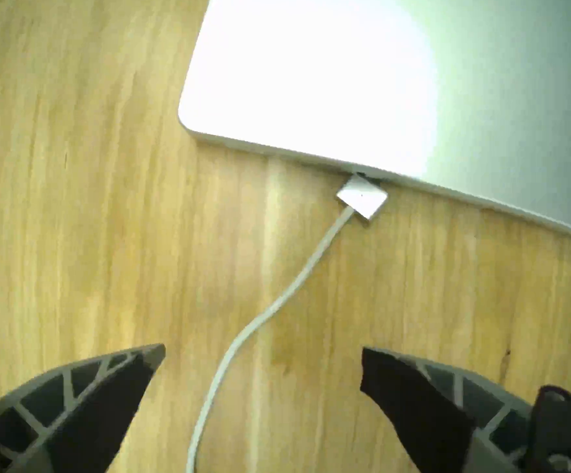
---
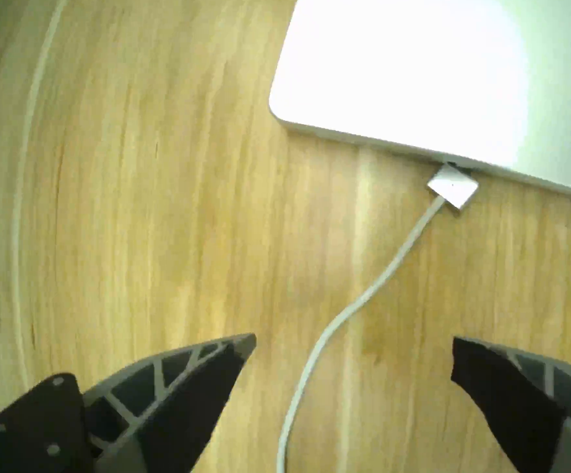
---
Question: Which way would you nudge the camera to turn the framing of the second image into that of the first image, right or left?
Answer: right

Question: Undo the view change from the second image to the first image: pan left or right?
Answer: left

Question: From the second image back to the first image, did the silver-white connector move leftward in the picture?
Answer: yes

